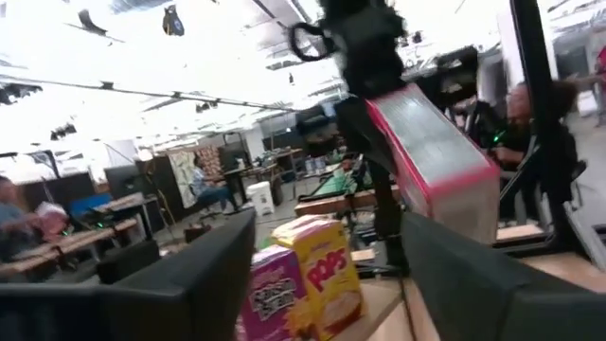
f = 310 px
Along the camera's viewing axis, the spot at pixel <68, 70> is 3.44 m out.
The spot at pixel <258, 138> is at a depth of 5.42 m.
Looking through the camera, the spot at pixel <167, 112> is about 4.93 m away.
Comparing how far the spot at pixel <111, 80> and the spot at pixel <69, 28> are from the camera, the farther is the spot at pixel <111, 80>.
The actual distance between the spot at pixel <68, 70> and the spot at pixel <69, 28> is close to 0.74 m.
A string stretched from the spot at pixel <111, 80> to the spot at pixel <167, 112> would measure 1.06 m.
